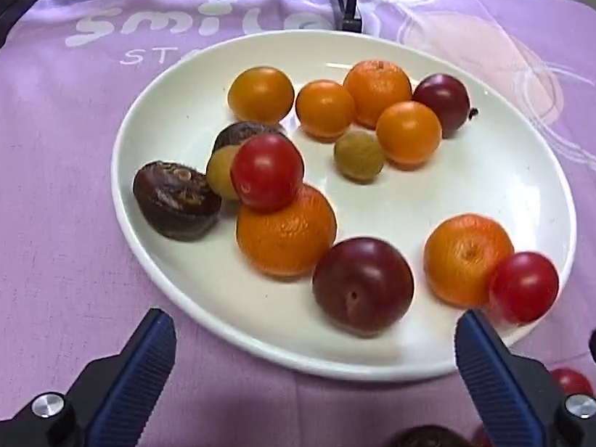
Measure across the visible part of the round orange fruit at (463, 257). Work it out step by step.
Real size: about 4.3 cm
Opposite edges: (442, 300), (484, 216)
Size in pixels = sqrt((484 - 442)^2 + (300 - 216)^2) = 94 px
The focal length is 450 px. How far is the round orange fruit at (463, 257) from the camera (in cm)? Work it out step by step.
Distance = focal length * real size / size in pixels = 450 * 4.3 / 94 = 20.6 cm
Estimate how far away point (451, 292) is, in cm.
18.9
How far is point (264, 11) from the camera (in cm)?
38.0
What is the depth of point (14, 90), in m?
0.275
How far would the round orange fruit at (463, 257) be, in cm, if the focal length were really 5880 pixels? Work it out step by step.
Distance = focal length * real size / size in pixels = 5880 * 4.3 / 94 = 269.0 cm
